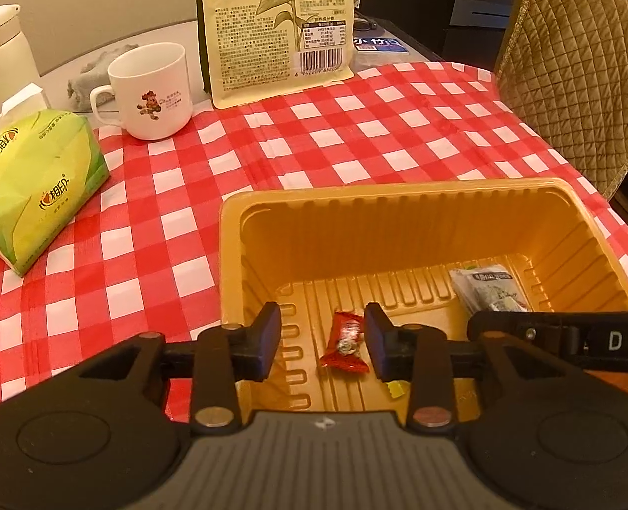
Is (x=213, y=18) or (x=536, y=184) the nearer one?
(x=536, y=184)

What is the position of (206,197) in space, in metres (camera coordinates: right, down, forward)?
(-0.094, -0.049, 0.311)

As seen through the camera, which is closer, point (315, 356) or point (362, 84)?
point (315, 356)

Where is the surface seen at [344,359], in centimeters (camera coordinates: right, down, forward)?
(1.8, 6.3, 21.8)

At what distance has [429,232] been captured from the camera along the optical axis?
0.842 feet

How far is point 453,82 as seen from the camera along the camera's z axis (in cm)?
46.5

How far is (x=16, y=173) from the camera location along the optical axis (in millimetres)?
219

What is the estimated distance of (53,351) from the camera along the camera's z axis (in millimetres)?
218

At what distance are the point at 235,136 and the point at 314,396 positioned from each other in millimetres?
263

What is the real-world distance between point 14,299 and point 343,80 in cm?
44.3

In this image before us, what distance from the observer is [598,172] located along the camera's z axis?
0.63m

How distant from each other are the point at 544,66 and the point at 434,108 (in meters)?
0.50

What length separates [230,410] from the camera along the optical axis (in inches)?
2.58

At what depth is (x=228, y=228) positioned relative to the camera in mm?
209

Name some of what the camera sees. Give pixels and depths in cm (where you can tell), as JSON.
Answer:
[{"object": "white mug", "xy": [151, 91], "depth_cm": 30.3}, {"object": "white flask", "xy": [0, 53]}, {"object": "clear snack packet", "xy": [489, 288]}, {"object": "gold plastic tray", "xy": [383, 214], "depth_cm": 23.9}, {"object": "small red candy", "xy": [344, 343], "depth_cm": 22.0}, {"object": "green tissue pack", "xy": [29, 183], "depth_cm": 22.7}]

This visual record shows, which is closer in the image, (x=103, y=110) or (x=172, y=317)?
(x=172, y=317)

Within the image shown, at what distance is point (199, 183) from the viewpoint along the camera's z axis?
320 mm

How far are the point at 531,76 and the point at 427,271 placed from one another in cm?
71.2
